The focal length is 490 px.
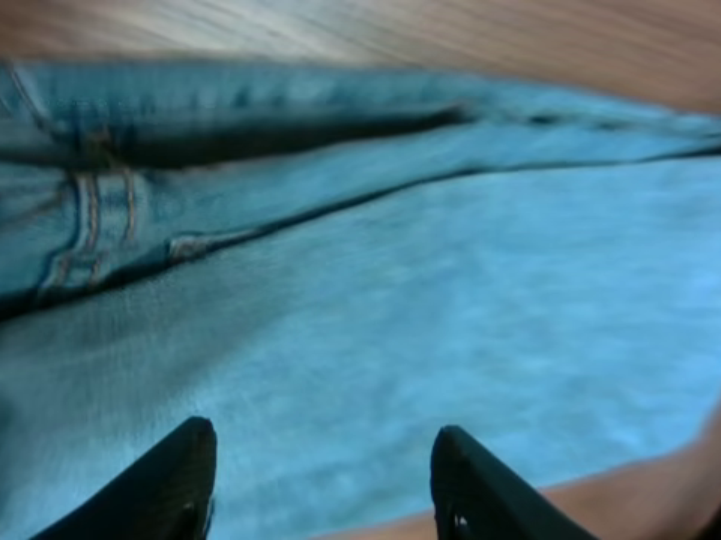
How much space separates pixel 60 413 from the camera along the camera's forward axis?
16.9cm

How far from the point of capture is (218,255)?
17.8cm

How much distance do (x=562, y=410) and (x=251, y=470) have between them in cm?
18.4

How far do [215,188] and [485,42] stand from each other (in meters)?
0.124

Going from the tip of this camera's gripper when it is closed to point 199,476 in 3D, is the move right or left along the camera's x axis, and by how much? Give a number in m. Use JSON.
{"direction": "left", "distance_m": 0.021}

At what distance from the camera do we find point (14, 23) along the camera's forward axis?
0.439 ft

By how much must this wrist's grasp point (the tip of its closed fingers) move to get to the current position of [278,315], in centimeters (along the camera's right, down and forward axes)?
(-2.6, -1.5, 10.1)

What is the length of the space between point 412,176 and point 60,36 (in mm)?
130

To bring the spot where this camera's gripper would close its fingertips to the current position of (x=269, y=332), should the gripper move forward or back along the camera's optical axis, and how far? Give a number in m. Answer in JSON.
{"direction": "forward", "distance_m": 0.103}

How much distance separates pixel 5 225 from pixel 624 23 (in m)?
0.263

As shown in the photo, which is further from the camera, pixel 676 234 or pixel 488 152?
pixel 676 234

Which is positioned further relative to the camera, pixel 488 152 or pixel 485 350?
pixel 485 350

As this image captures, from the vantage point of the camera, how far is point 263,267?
0.614 feet

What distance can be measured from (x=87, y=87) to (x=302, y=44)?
0.073 metres

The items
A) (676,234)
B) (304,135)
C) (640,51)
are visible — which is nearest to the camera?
(304,135)

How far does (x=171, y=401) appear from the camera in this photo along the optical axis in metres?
0.186

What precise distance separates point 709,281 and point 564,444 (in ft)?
0.427

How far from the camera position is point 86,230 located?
6.08 inches

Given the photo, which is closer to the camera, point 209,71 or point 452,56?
point 209,71

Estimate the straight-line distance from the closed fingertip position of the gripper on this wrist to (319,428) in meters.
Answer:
0.138

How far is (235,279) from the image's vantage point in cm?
18.4

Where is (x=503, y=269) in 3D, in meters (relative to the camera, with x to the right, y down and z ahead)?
(0.067, 0.000, 0.235)

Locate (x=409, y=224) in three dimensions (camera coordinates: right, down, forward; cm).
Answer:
(2.0, -1.9, 20.6)

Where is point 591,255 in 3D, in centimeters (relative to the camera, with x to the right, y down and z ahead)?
(11.7, -0.7, 25.6)

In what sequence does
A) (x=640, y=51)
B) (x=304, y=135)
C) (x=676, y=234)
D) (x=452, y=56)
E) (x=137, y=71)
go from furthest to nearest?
(x=676, y=234)
(x=640, y=51)
(x=452, y=56)
(x=304, y=135)
(x=137, y=71)

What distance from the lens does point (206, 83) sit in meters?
0.161

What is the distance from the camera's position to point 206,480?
0.294ft
